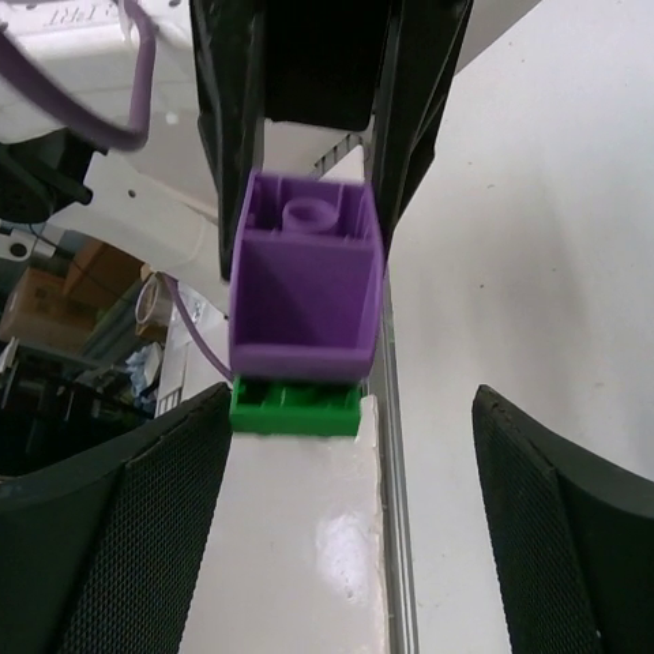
The width of the purple lego at (x=307, y=289) is 3 centimeters.
The distance from the camera to the purple lego at (x=307, y=289) is 12 centimeters.
Taking depth into account, the purple lego at (x=307, y=289) and the green lego at (x=267, y=405) are 3 centimeters apart.
